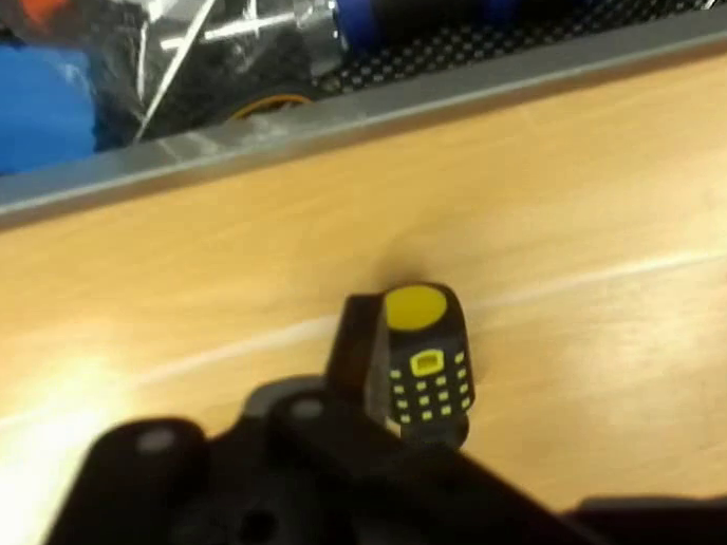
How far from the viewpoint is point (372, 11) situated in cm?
28.6

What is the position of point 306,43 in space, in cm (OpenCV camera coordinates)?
(-1.9, -8.3, 29.1)

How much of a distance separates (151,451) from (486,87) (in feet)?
0.578

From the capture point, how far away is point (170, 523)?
0.309 ft

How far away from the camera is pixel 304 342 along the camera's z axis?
0.906 ft

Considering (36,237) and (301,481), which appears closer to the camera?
(301,481)

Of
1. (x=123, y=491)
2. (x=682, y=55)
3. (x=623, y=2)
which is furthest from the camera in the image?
(x=623, y=2)

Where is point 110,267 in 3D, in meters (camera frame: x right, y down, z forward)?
(-0.078, -0.001, 0.259)

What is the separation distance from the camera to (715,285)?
0.909 ft

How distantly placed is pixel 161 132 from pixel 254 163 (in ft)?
0.207

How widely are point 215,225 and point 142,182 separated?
0.087ft

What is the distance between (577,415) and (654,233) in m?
0.081

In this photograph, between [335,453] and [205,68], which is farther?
[205,68]

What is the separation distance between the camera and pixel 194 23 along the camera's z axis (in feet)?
0.950

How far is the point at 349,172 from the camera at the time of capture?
0.249 m

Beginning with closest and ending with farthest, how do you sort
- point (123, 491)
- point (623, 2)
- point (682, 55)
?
1. point (123, 491)
2. point (682, 55)
3. point (623, 2)

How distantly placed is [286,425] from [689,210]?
201 mm

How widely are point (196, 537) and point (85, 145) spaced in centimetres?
21.9

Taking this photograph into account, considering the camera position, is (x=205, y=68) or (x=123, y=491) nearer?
(x=123, y=491)

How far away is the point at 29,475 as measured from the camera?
0.945 ft

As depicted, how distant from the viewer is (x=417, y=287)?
0.258 metres

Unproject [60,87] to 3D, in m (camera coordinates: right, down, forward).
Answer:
(-0.098, -0.061, 0.279)

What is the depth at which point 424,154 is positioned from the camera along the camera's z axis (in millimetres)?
247
